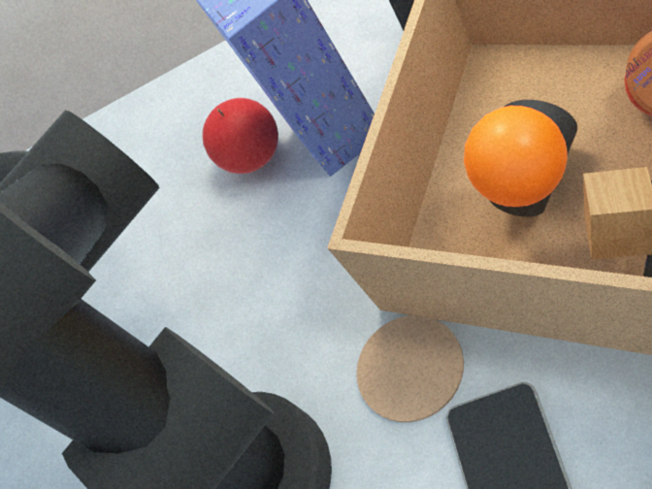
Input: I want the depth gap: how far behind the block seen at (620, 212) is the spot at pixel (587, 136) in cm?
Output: roughly 16.8 cm
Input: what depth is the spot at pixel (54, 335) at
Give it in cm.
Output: roughly 51.1 cm
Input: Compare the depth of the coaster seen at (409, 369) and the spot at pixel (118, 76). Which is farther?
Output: the spot at pixel (118, 76)
